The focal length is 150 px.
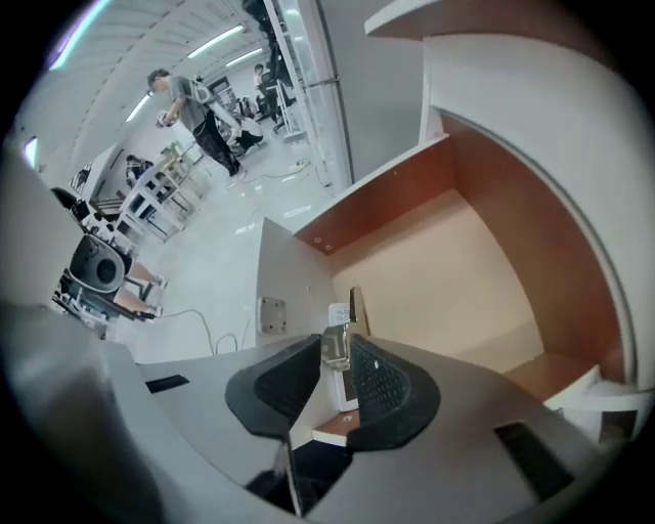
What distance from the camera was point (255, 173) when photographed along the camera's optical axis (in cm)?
157.4

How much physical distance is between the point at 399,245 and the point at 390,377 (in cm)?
20.2

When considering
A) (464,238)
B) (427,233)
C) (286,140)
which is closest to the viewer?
(464,238)

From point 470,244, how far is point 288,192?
1292 millimetres

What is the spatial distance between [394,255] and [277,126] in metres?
3.721

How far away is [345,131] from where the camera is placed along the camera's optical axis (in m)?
0.419

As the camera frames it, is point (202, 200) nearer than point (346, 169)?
No

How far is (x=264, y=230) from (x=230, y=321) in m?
0.817

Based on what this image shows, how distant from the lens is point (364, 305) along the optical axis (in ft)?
0.768

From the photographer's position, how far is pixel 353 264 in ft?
0.883

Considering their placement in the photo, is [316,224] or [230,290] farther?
[230,290]

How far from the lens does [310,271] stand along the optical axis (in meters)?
0.244

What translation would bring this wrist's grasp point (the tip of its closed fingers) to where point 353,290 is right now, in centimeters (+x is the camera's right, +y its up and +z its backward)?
(3.6, 0.7, -13.4)

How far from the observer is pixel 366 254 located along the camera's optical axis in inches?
10.27

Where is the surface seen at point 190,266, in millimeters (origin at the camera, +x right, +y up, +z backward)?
(-1242, -48, -1048)

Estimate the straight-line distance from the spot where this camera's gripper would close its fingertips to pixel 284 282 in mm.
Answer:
104

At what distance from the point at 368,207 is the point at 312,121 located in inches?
34.59

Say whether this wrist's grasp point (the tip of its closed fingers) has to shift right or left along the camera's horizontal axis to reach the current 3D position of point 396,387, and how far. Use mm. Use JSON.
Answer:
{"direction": "right", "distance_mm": 36}

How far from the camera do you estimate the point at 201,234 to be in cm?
123.2

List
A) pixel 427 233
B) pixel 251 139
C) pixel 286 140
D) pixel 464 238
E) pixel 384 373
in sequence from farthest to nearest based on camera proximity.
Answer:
pixel 251 139 > pixel 286 140 > pixel 427 233 > pixel 464 238 > pixel 384 373

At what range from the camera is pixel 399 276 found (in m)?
0.218

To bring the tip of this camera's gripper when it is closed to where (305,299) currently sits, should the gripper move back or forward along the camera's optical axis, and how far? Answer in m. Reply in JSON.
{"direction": "forward", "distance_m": 0.101}

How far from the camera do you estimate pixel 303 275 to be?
0.744ft

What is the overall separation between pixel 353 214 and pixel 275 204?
111.7cm

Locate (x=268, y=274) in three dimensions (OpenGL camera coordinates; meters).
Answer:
(-0.079, -0.016, -0.175)

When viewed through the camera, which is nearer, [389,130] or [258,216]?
[389,130]

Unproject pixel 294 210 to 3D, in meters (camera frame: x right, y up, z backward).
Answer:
(-0.296, 0.367, -1.067)
